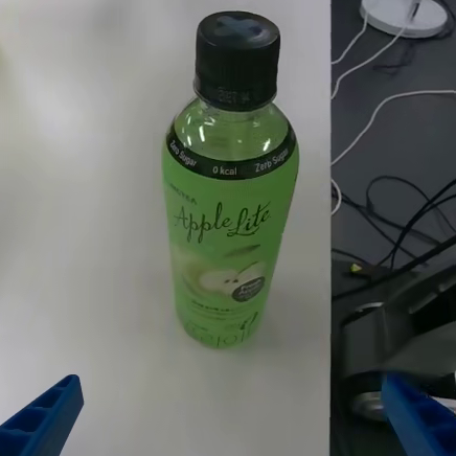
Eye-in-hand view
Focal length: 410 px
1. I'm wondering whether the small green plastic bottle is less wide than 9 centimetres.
Yes.
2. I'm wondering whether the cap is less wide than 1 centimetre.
No.
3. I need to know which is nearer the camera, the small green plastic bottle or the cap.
Closer: the cap
